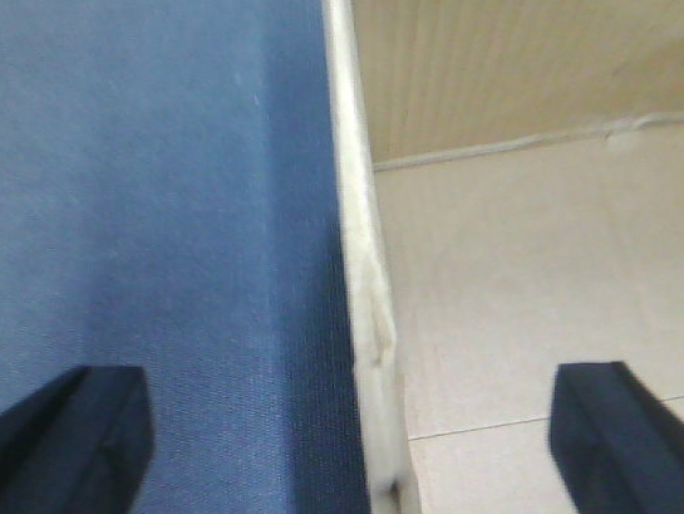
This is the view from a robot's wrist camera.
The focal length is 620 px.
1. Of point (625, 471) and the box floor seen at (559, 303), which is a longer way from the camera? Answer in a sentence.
Between point (625, 471) and the box floor seen at (559, 303), the one lying at greater depth is the box floor seen at (559, 303).
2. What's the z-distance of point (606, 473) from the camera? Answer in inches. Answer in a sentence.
From the lens, point (606, 473) is about 3.6 in away.
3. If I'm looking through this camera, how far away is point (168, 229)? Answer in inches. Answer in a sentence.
The camera's distance to point (168, 229) comes out to 13.6 in.
